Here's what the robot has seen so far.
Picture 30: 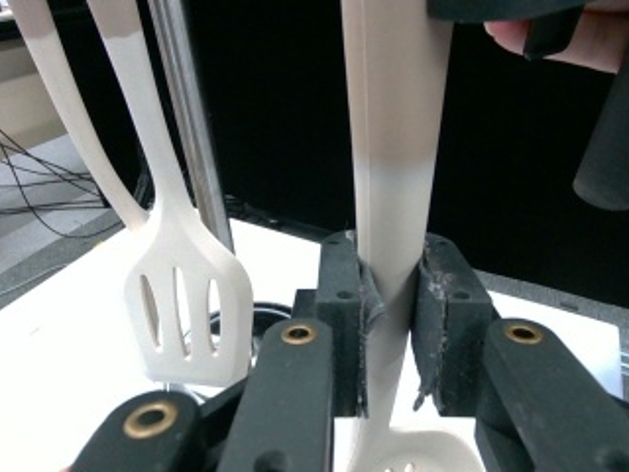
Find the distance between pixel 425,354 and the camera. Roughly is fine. roughly 9 cm
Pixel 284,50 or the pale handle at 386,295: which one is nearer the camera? the pale handle at 386,295
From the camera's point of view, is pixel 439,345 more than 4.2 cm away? yes
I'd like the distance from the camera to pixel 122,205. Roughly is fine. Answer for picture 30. roughly 25 cm
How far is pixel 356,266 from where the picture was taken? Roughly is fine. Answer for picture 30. roughly 9 cm
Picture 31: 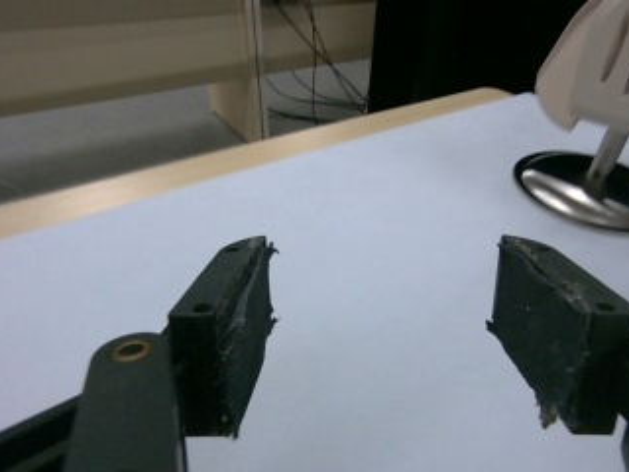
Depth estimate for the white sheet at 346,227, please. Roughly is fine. roughly 35 cm
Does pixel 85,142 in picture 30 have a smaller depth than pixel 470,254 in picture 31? yes
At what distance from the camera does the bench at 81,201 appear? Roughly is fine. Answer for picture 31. roughly 42 cm
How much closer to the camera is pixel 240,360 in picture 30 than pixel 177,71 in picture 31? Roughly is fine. 122 cm
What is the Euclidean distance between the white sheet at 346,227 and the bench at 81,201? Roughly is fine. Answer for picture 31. roughly 26 cm
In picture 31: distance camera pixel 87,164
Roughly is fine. roughly 186 cm
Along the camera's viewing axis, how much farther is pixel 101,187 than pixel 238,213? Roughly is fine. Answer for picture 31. roughly 6 cm
